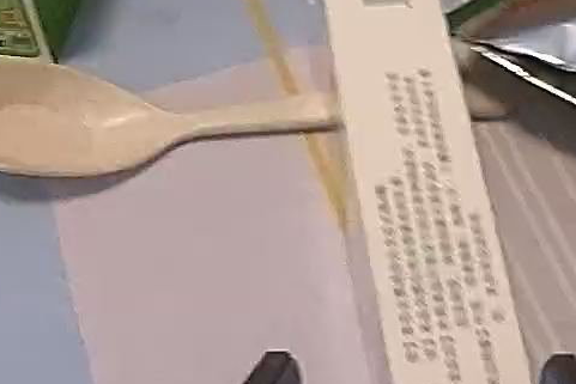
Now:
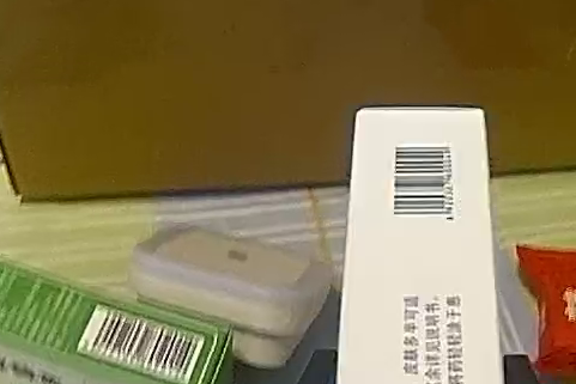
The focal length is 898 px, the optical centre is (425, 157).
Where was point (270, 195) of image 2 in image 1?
out of view
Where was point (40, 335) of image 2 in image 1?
out of view
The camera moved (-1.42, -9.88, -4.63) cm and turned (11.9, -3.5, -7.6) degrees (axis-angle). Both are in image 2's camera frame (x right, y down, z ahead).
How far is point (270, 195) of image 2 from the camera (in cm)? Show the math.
In image 1: out of view, so can't triangulate
Depth by eye ≈ 38.1 cm
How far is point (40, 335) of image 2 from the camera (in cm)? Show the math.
In image 1: out of view, so can't triangulate
Depth by eye ≈ 25.8 cm
